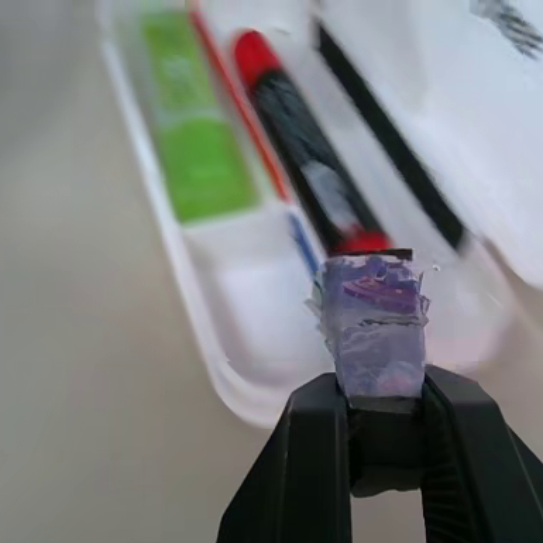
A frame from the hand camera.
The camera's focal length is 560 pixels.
<question>How much distance separates the camera from the small purplish eraser-like block in millimetres?</question>
<answer>94 millimetres.</answer>
<question>30 millimetres: is the small purplish eraser-like block wider than that? True or false?</question>
<answer>False.</answer>
